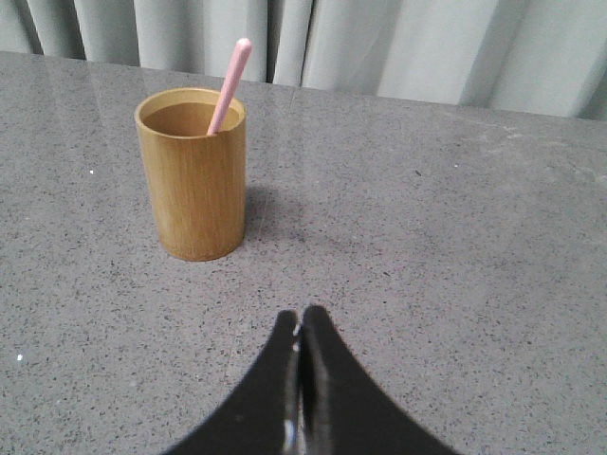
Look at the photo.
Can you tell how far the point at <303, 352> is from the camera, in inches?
3.6 in
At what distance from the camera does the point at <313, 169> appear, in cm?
54.0 cm
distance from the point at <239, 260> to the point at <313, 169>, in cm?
16.8 cm
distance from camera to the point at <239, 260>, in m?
0.420 m
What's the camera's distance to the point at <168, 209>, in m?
0.378 m
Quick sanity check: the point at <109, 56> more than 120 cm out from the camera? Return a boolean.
false
